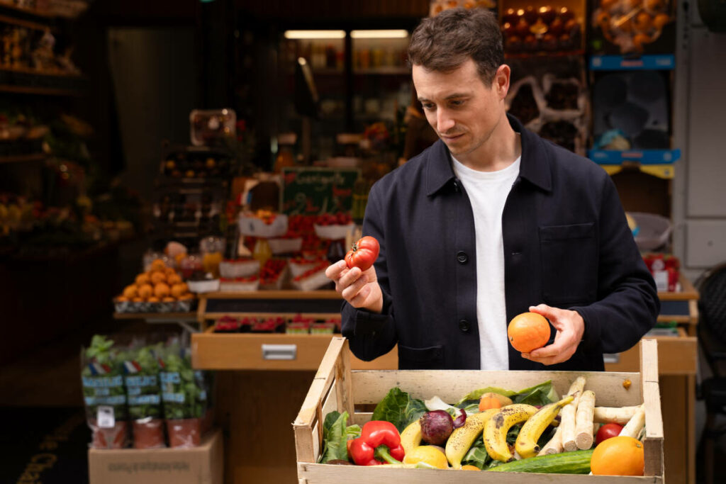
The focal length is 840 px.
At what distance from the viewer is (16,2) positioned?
6234 millimetres

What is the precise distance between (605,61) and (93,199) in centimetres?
574

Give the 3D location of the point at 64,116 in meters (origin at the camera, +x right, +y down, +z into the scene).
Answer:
(-2.96, -1.24, 8.29)

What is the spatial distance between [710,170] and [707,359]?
107cm

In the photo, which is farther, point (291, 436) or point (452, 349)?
point (291, 436)

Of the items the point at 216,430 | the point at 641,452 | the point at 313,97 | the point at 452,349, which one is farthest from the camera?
the point at 313,97

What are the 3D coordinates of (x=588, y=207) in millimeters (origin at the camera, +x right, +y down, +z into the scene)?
(499, -75, 1850)

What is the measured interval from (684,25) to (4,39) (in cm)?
527

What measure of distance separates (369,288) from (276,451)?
8.33 feet

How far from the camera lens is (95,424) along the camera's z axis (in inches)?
148

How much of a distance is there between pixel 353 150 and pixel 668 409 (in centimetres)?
332

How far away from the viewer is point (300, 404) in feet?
12.9

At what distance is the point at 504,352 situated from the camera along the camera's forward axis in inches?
73.1

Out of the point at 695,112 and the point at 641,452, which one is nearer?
the point at 641,452

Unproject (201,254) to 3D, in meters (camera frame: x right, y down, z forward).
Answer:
(-0.89, 0.07, 4.60)

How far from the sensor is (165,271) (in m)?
4.11

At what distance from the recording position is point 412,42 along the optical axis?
1.68 metres

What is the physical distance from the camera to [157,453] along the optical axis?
147 inches

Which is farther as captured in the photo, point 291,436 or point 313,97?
point 313,97

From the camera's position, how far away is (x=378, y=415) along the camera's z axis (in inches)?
64.6

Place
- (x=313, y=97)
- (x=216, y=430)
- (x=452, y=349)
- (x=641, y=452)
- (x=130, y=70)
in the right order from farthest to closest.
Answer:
(x=130, y=70)
(x=313, y=97)
(x=216, y=430)
(x=452, y=349)
(x=641, y=452)

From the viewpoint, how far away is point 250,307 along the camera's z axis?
389 centimetres

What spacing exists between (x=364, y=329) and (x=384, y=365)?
6.55 ft
